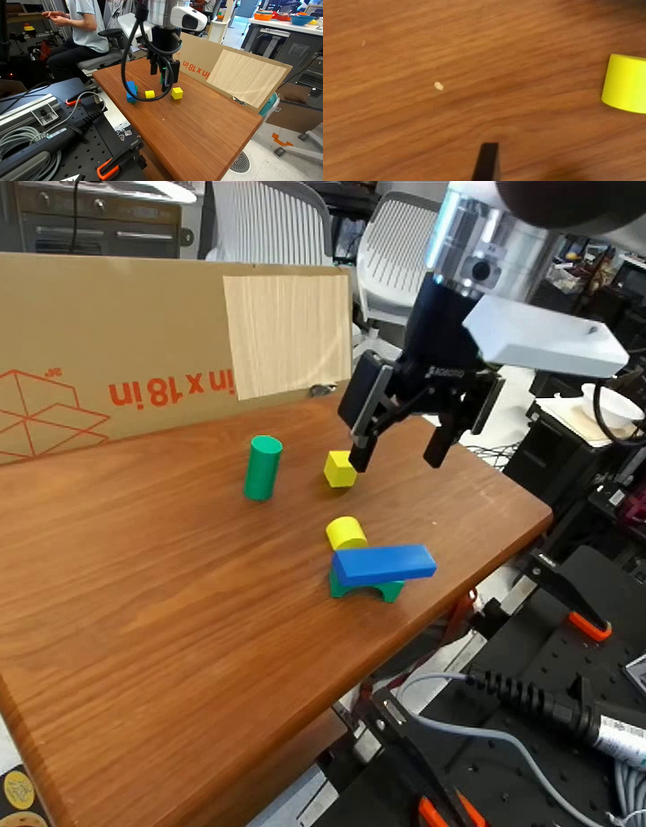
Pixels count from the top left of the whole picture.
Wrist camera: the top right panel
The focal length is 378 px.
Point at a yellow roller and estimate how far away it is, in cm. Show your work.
Pixel: (635, 85)
Edge pixels: (629, 111), (641, 57)
Span in the image = √((641 − 629)² + (111 − 57)²) = 55 px
Physical span ≈ 3.1 cm
Distance from the camera = focal length × physical span / span in the image = 378 × 3.1 / 55 = 21.3 cm
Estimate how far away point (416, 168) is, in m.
0.237
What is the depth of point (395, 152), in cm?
23.3
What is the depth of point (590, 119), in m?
0.233
